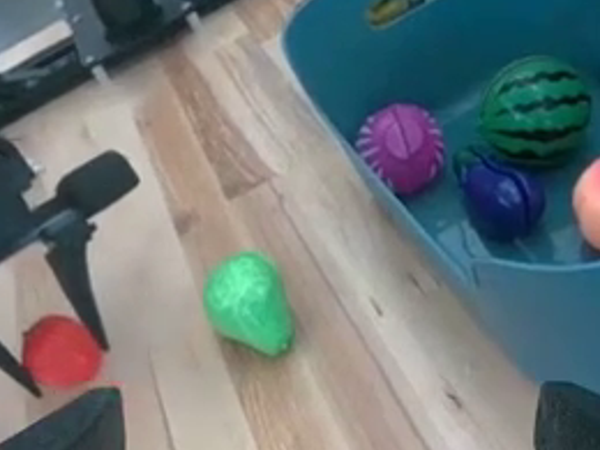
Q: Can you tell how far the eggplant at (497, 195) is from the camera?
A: It's about 0.416 meters away.
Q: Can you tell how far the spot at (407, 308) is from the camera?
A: It's about 0.421 meters away.
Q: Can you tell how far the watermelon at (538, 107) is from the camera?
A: It's about 0.429 meters away.
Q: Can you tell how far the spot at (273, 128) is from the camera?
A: It's about 0.585 meters away.
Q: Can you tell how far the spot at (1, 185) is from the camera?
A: It's about 0.386 meters away.
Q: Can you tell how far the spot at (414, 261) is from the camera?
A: It's about 0.444 meters away.
